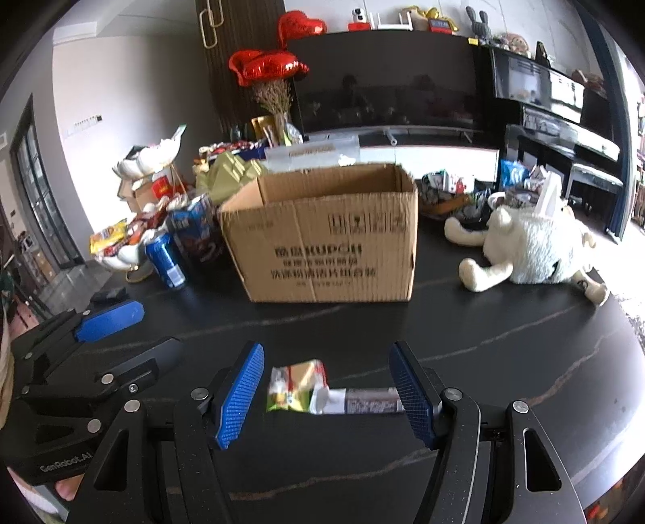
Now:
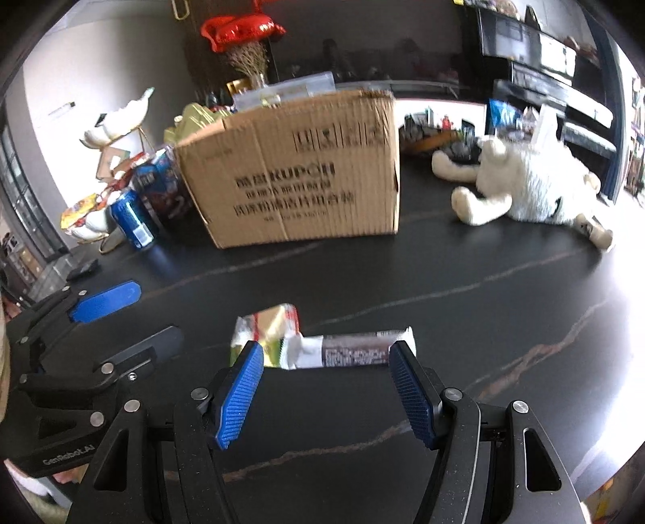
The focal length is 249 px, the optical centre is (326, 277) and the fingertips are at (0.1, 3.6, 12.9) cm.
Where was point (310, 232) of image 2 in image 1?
[336, 297]
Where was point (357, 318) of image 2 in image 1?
[373, 375]
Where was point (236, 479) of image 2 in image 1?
[265, 498]
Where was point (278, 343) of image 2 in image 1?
[308, 392]
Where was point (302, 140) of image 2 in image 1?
[336, 223]
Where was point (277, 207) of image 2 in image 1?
[309, 275]
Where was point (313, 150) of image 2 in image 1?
[345, 232]
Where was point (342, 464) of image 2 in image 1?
[354, 490]
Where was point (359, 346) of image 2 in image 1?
[374, 398]
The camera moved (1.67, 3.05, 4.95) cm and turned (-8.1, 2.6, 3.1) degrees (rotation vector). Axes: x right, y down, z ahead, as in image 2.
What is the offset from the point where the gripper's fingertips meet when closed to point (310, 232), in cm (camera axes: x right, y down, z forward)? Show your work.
Match in image 1: (336, 297)
Lens distortion: small
Without the rotation = (336, 297) rotated by (8.1, -2.6, -3.1) degrees = (325, 261)
Shift in y = 261 − 232 = 29 px
Pixels from centre = 261 − 277 = -16 px
Depth = (focal length × move down − pixels from centre × move ahead) ÷ shift = (249 × 3.05 − (-16) × 4.95) ÷ 29 = (759.45 − (-79.2)) ÷ 29 = 838.65 ÷ 29 = 28.9 cm
Right of the camera = (x − centre x) × depth ÷ focal length = (310 − 326) × 28.9 ÷ 249 = -1.9 cm
Down from the camera = (y − centre y) × depth ÷ focal length = (232 − 277) × 28.9 ÷ 249 = -5.2 cm
Offset = (right, down, depth) − fingertips = (-1.9, -5.2, 28.9) − (0.1, 3.6, 12.9) = (-2.0, -8.8, 16.0) cm
Is that point where the fingertips would close? no
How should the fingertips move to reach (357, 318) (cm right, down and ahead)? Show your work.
Match in image 1: (373, 375)
Lens distortion: too large to triangulate
Depth by eye ≈ 21.8 cm
Right of the camera = (x − centre x) × depth ÷ focal length = (357 − 326) × 21.8 ÷ 249 = 2.7 cm
Down from the camera = (y − centre y) × depth ÷ focal length = (318 − 277) × 21.8 ÷ 249 = 3.6 cm
Offset = (right, down, depth) − fingertips = (2.7, 3.6, 21.8) − (0.1, 3.6, 12.9) = (2.6, 0.0, 8.9) cm
Is that point where the fingertips would close? no
